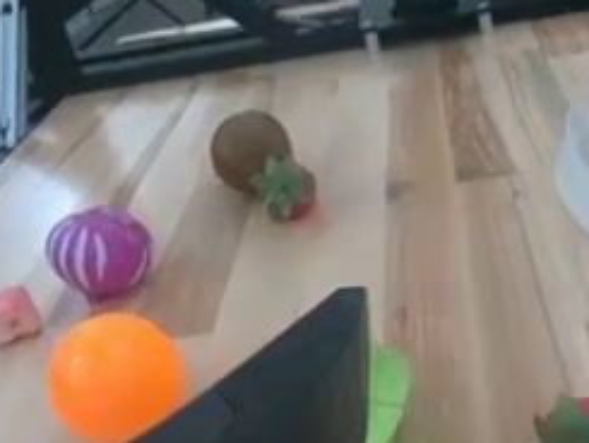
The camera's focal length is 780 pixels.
> What depth would a depth sensor at the camera report for point [102, 282]? Tell me briefly.
Looks like 435 mm.
> More than 2000 mm between the camera and point [111, 119]? Yes or no?
no
> What's the z-distance of point [152, 403] from the camera? Answer in a sentence.
It's roughly 334 mm from the lens.
> Now find how far point [128, 20] is from point [419, 232]. Tell me briefly.
approx 525 mm
> How far into the scene is point [419, 232], counting from the camera? Tell me briefly.
Approximately 436 mm.
> Work out how much farther point [39, 102] lies from the camera than point [92, 323] does. Tell me briefly.
Roughly 418 mm.
